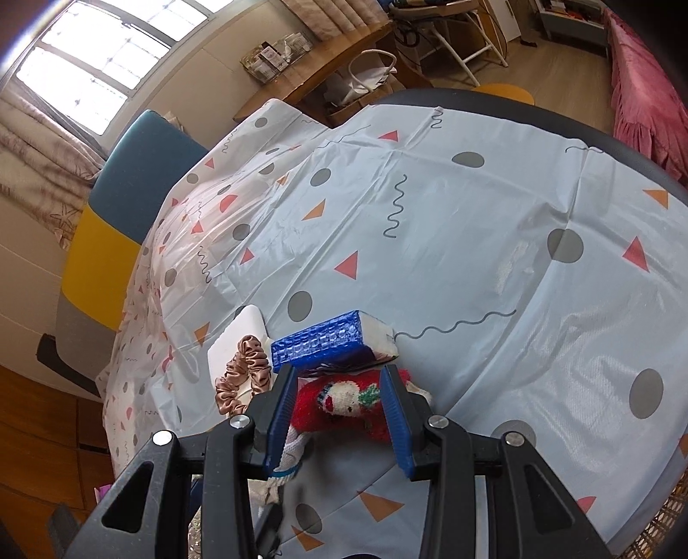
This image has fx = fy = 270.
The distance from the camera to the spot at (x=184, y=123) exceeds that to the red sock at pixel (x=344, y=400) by 611mm.
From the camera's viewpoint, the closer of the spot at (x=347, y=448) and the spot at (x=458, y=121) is the spot at (x=347, y=448).
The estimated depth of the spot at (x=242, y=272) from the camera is 329mm.
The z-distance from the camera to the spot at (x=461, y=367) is 153mm.
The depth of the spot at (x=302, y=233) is 290mm.
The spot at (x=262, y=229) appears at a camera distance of 341mm.
